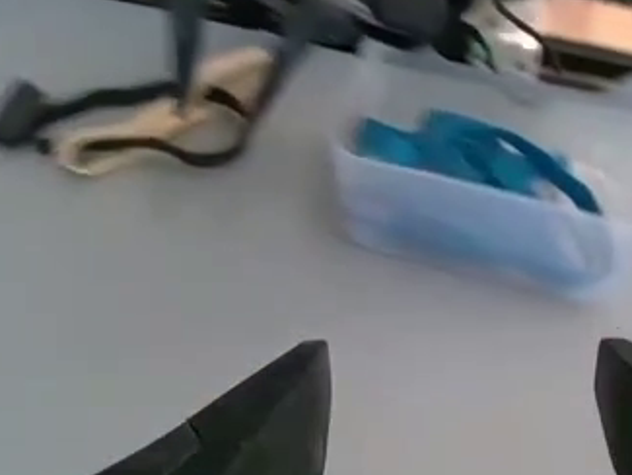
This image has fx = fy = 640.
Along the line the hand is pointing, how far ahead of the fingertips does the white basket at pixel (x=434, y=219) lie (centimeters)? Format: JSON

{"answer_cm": 26.2}

